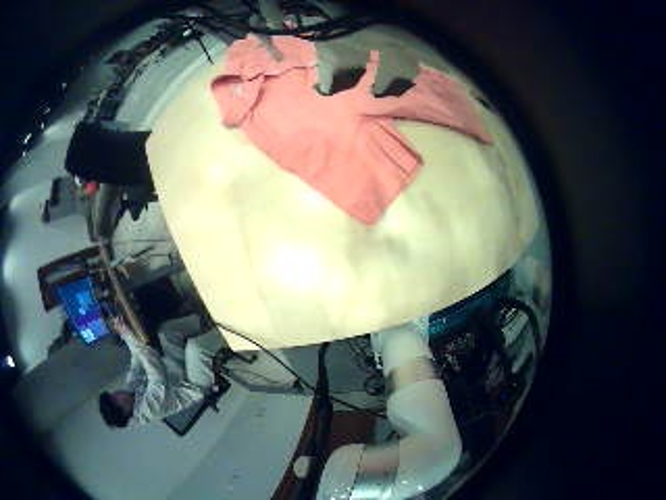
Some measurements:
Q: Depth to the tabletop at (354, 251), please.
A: About 0.226m
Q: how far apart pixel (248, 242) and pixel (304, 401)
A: About 1.729m
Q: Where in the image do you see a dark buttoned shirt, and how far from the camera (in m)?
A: Not in view
